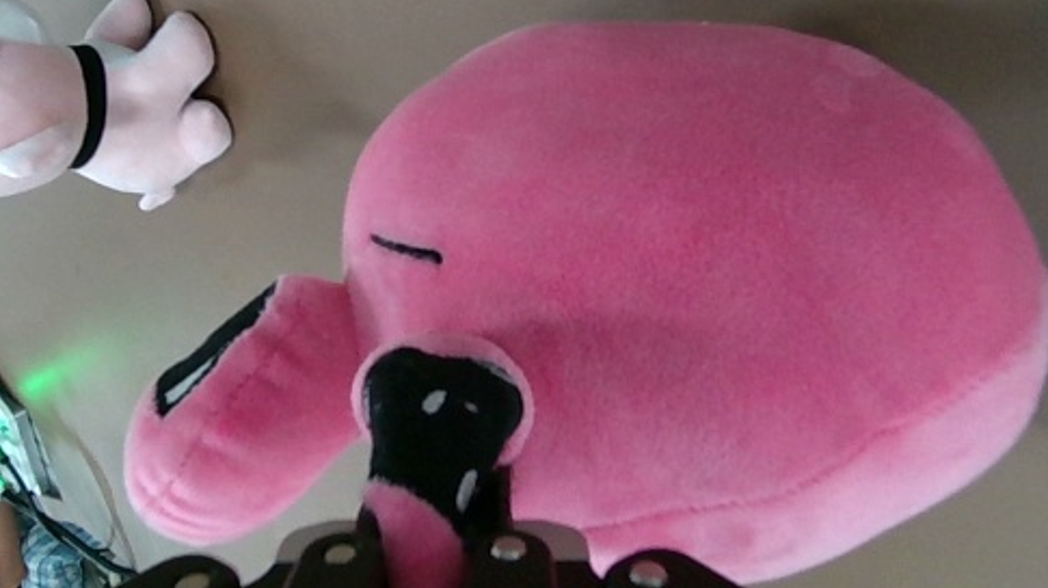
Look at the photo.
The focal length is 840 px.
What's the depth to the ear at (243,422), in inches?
About 6.2 in.
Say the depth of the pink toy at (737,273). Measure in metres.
I'd estimate 0.158 m.
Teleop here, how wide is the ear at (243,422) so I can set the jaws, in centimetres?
Somewhere near 3.5 cm.
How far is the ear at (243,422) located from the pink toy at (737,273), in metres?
Around 0.098 m, point to point.
